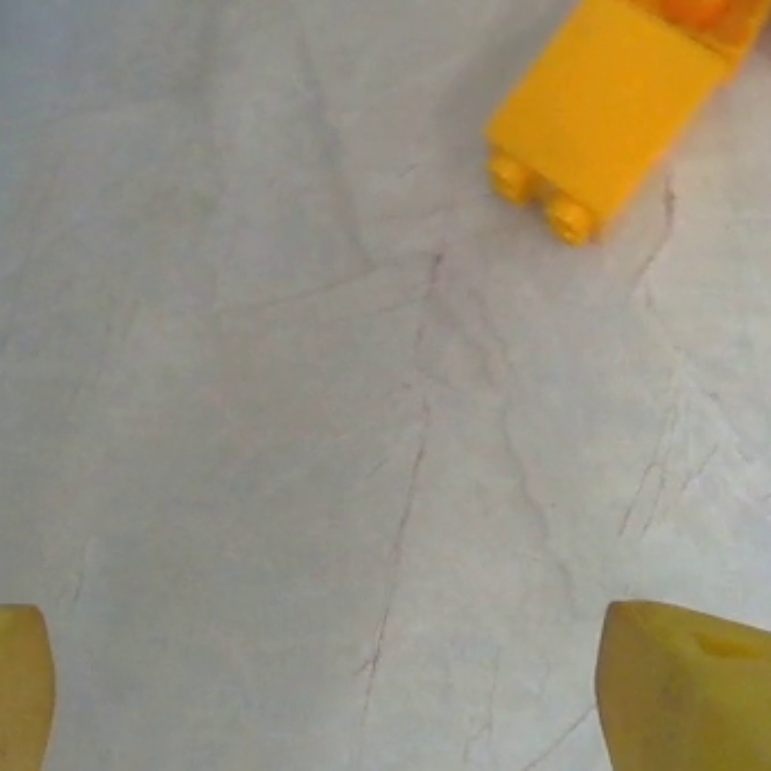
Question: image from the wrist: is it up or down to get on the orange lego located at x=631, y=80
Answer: up

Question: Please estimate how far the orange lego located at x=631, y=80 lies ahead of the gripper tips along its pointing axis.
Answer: ~11.1 cm

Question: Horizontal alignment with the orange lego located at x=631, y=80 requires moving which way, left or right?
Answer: right

